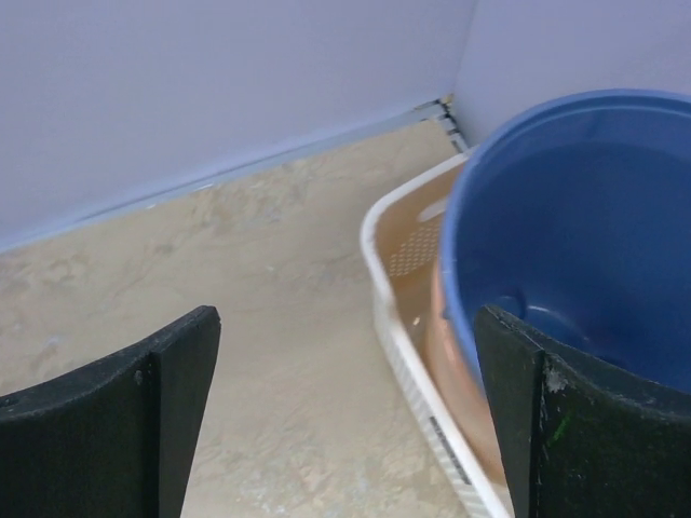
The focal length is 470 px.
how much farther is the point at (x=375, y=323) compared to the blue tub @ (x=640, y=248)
Close to 0.140 m.
